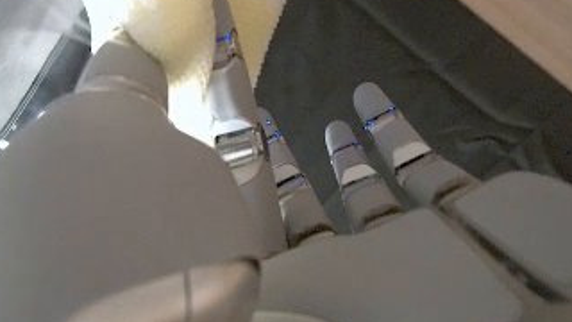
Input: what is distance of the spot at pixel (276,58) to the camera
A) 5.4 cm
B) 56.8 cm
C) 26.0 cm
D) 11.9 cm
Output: B
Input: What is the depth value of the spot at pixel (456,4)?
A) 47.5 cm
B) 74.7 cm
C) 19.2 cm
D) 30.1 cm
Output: A
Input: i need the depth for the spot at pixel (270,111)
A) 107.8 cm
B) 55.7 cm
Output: B
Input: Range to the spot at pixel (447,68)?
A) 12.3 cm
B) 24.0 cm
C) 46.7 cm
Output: C
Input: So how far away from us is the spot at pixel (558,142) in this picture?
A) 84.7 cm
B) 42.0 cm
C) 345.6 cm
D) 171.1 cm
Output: B
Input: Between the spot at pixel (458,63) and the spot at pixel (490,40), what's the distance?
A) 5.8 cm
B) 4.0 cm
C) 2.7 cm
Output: B
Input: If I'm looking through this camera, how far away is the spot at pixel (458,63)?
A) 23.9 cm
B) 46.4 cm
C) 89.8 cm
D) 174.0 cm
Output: B
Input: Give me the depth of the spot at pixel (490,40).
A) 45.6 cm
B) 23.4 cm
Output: A
